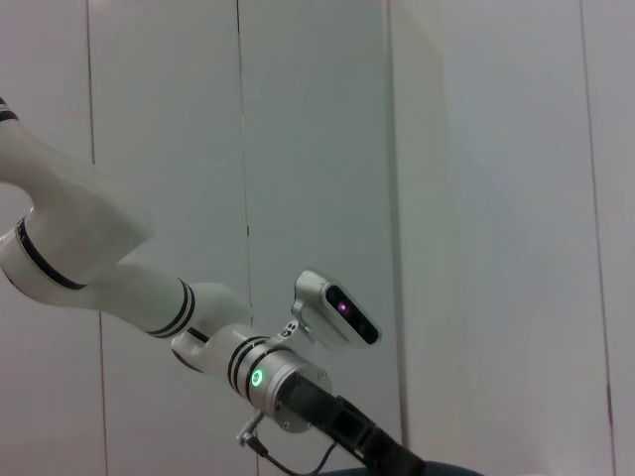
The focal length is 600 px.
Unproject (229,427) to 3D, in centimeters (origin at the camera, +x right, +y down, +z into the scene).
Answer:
(-20.2, 40.1, 128.8)

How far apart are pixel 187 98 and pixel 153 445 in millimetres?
769

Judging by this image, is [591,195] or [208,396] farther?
[208,396]

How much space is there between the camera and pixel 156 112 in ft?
4.517

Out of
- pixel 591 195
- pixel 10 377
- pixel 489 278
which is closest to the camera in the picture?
pixel 591 195

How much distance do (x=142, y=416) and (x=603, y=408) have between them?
95.4cm

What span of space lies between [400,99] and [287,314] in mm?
534

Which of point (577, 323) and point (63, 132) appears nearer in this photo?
point (577, 323)

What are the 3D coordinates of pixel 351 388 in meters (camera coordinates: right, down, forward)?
(0.060, 0.326, 1.320)

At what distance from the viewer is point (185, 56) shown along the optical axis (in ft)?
4.577

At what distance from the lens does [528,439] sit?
31.97 inches

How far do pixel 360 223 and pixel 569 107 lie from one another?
0.716m

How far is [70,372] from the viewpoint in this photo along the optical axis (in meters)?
1.287

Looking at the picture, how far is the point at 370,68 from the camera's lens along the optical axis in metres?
1.410

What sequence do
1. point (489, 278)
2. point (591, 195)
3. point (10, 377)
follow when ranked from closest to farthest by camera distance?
point (591, 195)
point (489, 278)
point (10, 377)

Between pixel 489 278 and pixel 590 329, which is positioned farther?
pixel 489 278

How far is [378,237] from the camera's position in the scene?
4.500ft

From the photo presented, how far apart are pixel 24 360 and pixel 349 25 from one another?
40.93 inches

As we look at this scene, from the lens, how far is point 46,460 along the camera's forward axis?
1.273 m

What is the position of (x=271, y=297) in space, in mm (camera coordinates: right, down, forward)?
(-119, 129, 1349)

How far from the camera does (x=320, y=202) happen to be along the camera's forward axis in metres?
1.377

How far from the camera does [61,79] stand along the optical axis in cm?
136.5

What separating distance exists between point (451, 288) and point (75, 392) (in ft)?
2.693
